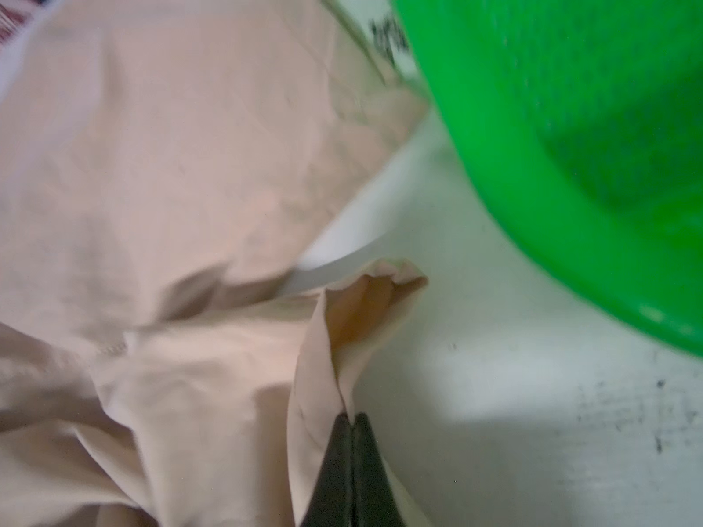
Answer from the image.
Q1. Is distance camera to the spot at (x=423, y=249) smaller than 8.5 centimetres? Return a boolean.
A1. false

Q2. Quick one: the spot at (x=170, y=283) nearer the lens than the spot at (x=678, y=181)? Return a boolean.
A2. false

Q3. Can you tell how far the spot at (x=188, y=372) is from the camera? Use a full sentence.
A3. Measured from the camera, the spot at (x=188, y=372) is 17.5 centimetres away.

Q4. Calculate the distance from the spot at (x=126, y=148) to the spot at (x=188, y=372). Use a full sentence.
A4. The vector from the spot at (x=126, y=148) to the spot at (x=188, y=372) has a length of 16.3 centimetres.

Q5. How far away from the viewer does the spot at (x=126, y=148) sit? Use a full sentence.
A5. The distance between the lens and the spot at (x=126, y=148) is 22.0 centimetres.

